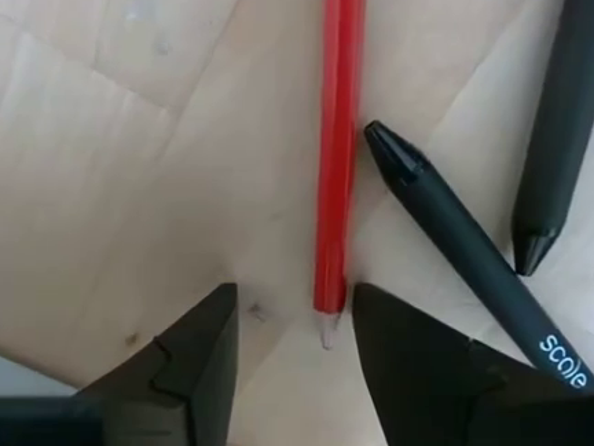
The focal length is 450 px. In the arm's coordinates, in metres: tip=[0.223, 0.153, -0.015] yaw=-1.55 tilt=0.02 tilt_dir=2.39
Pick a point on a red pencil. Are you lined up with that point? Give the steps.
Red pencil: pixel (338, 141)
Going straight down, the gripper lands at: (300, 306)
Offset right in the image ~ 0.006 m
Offset up in the image ~ 0.042 m
Image right, in the arm's axes = (cos(yaw), sin(yaw)) = (cos(-1.55), sin(-1.55)) = (0.021, -1.000)
Image up, in the arm's axes = (-sin(yaw), cos(yaw)) = (1.000, 0.021)
Move = offset right * image right + offset up * image up = 0.006 * (0.021, -1.000) + 0.042 * (1.000, 0.021) = (0.042, -0.005) m
Goal = tip + move = (0.223, 0.153) + (0.042, -0.005) = (0.265, 0.148) m
Length of the move = sqrt(0.042**2 + (-0.005)**2) = 0.042 m
Lined up (within 0.02 m)? 0.042 >= 0.02, so no
